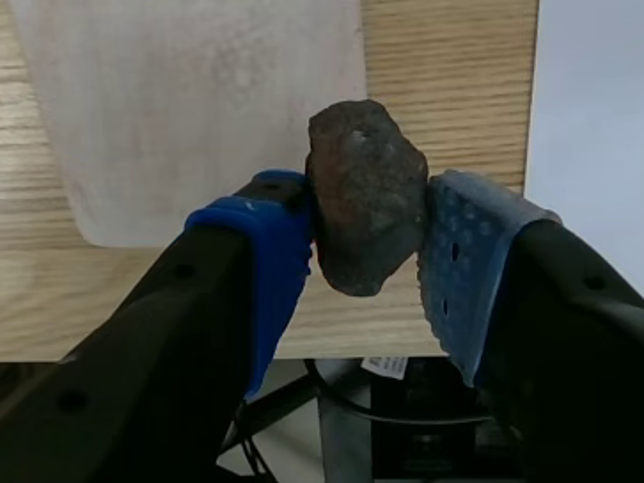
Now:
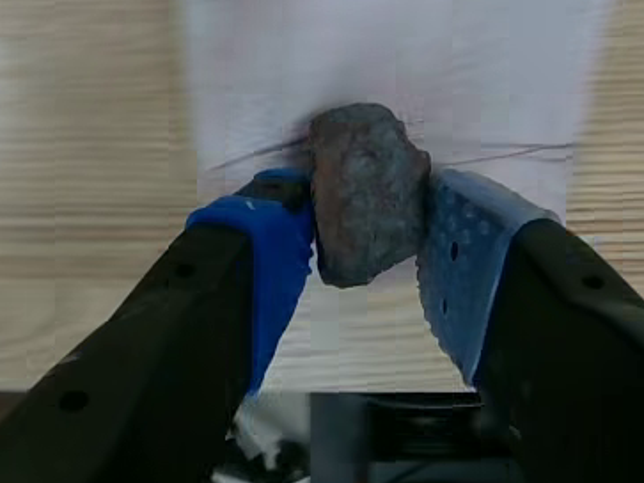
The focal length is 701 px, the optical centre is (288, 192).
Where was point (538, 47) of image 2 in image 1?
[308, 10]
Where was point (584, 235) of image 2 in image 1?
hidden
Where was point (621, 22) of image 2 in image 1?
out of view
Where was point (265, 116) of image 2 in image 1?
[91, 86]
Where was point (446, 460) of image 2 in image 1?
[448, 478]
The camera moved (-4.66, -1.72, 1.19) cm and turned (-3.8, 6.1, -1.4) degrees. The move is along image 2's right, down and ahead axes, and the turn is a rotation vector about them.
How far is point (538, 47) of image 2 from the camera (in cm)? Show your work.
Same point in image 1: (308, 10)
Lens distortion: small
Corrected for the turn = (308, 10) rotated by (3.8, -6.1, 1.4) degrees = (238, -41)
Parallax in x = 238 - 538 = -300 px
Pixels from centre = 238 - 288 = -50 px
Depth = (focal length * move right - pixels from centre * move ahead) / parallax = (701 * (-4.66) - (-50) * 1.19) / (-300) = (-3266.66 - (-59.5)) / (-300) = -3207.16 / (-300) = 10.7 cm
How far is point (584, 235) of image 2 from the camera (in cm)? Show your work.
Same point in image 1: hidden, so can't triangulate
Estimated depth: about 13.9 cm
